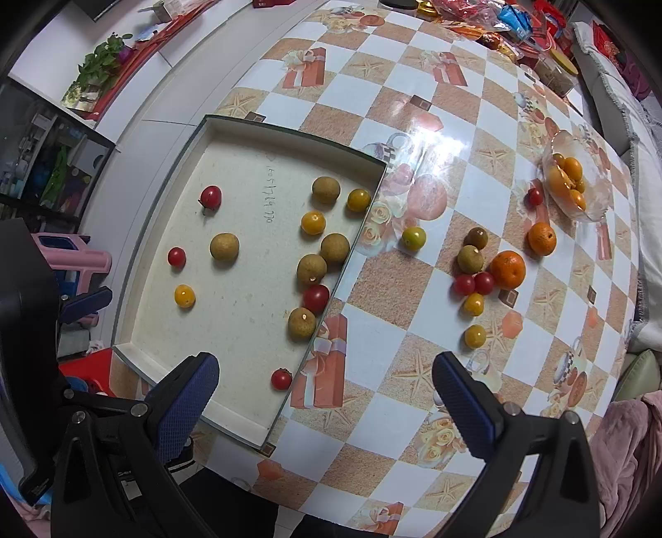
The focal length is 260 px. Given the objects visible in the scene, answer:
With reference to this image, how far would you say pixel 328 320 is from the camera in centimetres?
23.4

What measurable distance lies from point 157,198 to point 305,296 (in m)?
0.190

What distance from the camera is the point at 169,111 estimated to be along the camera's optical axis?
0.912 metres

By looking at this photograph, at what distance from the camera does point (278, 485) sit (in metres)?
0.225

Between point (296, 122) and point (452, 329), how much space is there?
0.279 metres

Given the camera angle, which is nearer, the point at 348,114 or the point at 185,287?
the point at 185,287

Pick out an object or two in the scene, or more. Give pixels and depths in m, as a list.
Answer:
- shallow white tray (173, 182): 0.228 m

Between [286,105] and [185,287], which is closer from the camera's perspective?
[185,287]

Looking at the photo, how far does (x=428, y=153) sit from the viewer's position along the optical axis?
0.235 metres

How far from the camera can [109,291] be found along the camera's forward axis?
0.533 ft

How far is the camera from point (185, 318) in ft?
0.783

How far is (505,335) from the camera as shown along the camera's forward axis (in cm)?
21.7

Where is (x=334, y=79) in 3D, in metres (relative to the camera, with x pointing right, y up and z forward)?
(0.012, 0.260, 0.250)

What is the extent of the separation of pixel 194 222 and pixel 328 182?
149 mm

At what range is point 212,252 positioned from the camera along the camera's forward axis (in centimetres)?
22.0

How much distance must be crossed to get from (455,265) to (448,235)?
0.031m

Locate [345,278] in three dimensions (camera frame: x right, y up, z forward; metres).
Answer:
(0.019, 0.004, 0.236)
